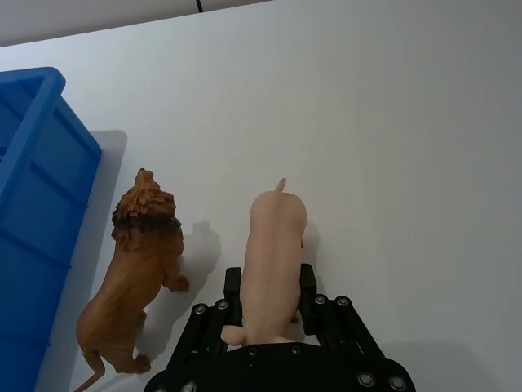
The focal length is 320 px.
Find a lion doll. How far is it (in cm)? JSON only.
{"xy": [139, 270], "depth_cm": 15.2}
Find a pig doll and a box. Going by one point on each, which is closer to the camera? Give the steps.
Pig doll: pixel (273, 246), depth ≈ 15.8 cm
Box: pixel (33, 82), depth ≈ 21.9 cm
Comparison: 15.8 < 21.9
Closer: pig doll
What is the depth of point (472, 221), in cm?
19.5
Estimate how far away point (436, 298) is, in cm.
17.4
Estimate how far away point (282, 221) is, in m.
0.16
